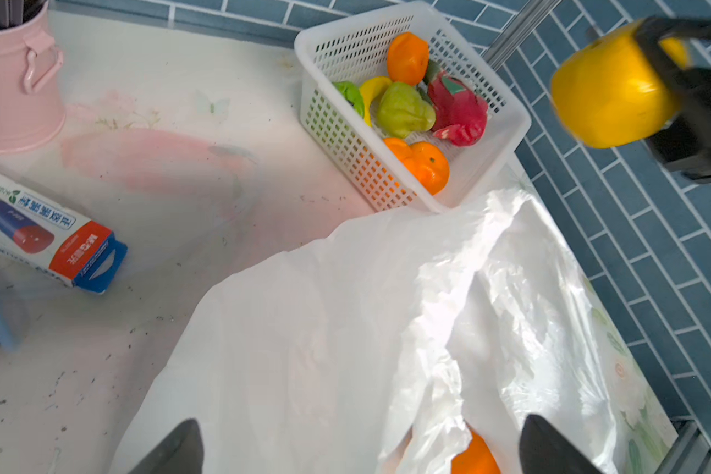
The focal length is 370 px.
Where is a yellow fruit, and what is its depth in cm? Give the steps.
Pixel: (610, 88)
Opposite edges: (587, 46), (634, 140)
Span in pixels = √((634 - 587)² + (140 - 46)²) = 105 px
True span ≈ 6.7 cm
Distance from the camera = focal length · true span / span in pixels = 370 · 6.7 / 105 = 23.6 cm
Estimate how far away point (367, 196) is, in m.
0.479
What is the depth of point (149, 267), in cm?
32.9
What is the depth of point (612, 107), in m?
0.235
